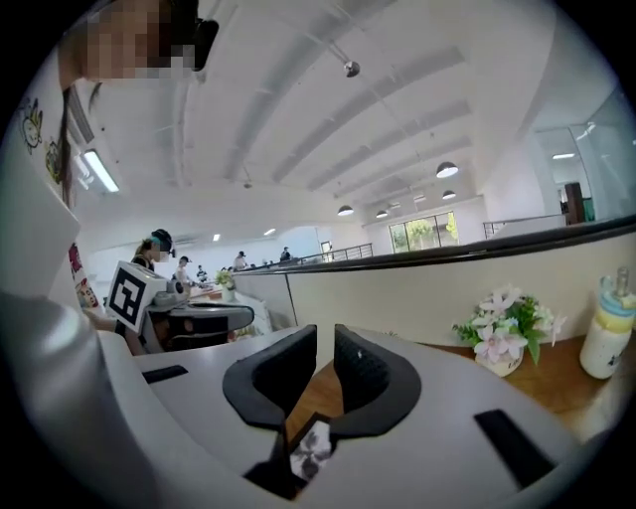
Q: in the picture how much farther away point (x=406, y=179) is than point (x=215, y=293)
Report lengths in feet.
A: ~9.4 feet
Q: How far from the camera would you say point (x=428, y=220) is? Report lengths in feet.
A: ~14.4 feet
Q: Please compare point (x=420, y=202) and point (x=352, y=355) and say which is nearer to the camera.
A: point (x=352, y=355)
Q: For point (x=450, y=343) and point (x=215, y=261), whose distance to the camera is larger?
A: point (x=215, y=261)
